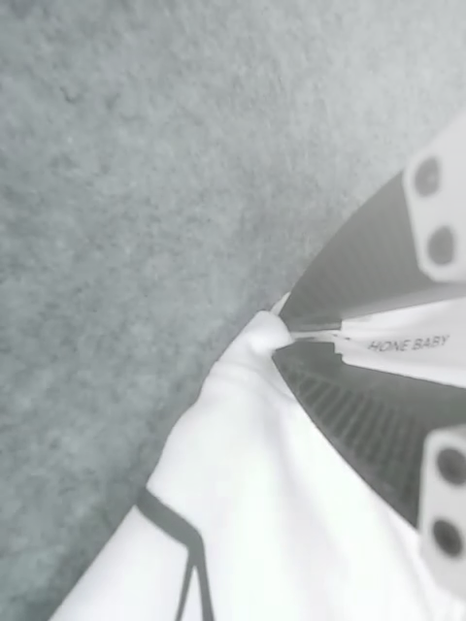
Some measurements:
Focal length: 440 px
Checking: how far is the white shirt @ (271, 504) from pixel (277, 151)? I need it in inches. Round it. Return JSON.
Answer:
{"value_in": 4}
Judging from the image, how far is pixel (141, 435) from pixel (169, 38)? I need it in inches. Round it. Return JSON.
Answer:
{"value_in": 4}
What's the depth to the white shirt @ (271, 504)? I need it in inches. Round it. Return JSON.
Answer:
{"value_in": 5}
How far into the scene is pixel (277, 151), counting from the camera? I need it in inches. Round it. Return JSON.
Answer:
{"value_in": 5}
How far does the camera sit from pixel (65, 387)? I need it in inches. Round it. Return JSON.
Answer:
{"value_in": 4}
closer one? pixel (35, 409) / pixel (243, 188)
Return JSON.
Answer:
{"value": "pixel (35, 409)"}
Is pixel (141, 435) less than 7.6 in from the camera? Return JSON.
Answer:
{"value": true}
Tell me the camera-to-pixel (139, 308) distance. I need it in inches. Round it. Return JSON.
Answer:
{"value_in": 4}
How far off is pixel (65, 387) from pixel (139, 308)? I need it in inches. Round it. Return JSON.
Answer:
{"value_in": 1}
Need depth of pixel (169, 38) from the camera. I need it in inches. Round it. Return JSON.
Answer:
{"value_in": 4}
